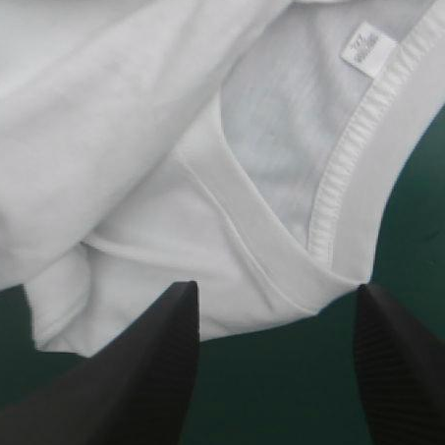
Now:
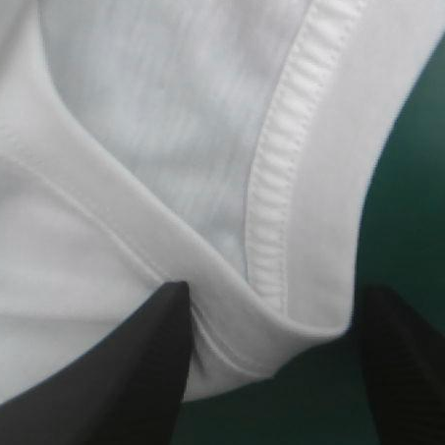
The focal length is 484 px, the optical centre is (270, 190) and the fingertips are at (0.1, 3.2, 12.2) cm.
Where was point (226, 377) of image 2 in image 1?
[288, 313]
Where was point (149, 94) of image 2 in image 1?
[265, 138]
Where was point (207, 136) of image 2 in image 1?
[295, 163]
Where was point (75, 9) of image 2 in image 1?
[233, 88]
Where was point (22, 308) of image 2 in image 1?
[159, 262]
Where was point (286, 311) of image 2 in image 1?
[330, 273]
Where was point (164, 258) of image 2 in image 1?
[255, 235]
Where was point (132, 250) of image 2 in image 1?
[236, 229]
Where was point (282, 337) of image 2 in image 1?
[326, 289]
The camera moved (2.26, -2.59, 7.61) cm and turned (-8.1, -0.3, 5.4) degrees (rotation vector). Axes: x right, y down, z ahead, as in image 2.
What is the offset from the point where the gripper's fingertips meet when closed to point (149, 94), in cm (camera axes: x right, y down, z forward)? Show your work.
Match in image 1: (265, 138)
Lens distortion: small
Without the rotation = (265, 138) rotated by (8.1, 0.3, -5.4) degrees = (259, 68)
Shift in x = 259 − 149 = 110 px
Pixels from centre = 259 − 270 = -11 px
Depth = (focal length × move right − pixels from centre × move ahead) ÷ shift = (484 × 2.26 − (-11) × 7.61) ÷ 110 = (1093.84 − (-83.71)) ÷ 110 = 1177.55 ÷ 110 = 10.7 cm
Right of the camera = (x − centre x) × depth ÷ focal length = (149 − 270) × 10.7 ÷ 484 = -2.7 cm
Down from the camera = (y − centre y) × depth ÷ focal length = (94 − 190) × 10.7 ÷ 484 = -2.1 cm
From the fingertips = (right, down, depth) − fingertips = (-2.7, -2.1, 10.7) − (0.1, 3.2, 12.2) = (-2.8, -5.3, -1.5) cm
Would the fingertips close on that exact spot? no
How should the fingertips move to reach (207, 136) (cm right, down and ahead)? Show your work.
Match in image 1: (295, 163)
Lens distortion: small
Without the rotation = (295, 163) rotated by (8.1, 0.3, -5.4) degrees = (292, 91)
Shift in x = 292 − 207 = 85 px
Pixels from centre = 292 − 270 = 22 px
Depth = (focal length × move right − pixels from centre × move ahead) ÷ shift = (484 × 2.26 − 22 × 7.61) ÷ 85 = (1093.84 − 167.42) ÷ 85 = 926.42 ÷ 85 = 10.9 cm
Right of the camera = (x − centre x) × depth ÷ focal length = (207 − 270) × 10.9 ÷ 484 = -1.4 cm
Down from the camera = (y − centre y) × depth ÷ focal length = (136 − 190) × 10.9 ÷ 484 = -1.2 cm
From the fingertips = (right, down, depth) − fingertips = (-1.4, -1.2, 10.9) − (0.1, 3.2, 12.2) = (-1.5, -4.4, -1.3) cm
Would the fingertips close on that exact spot? no
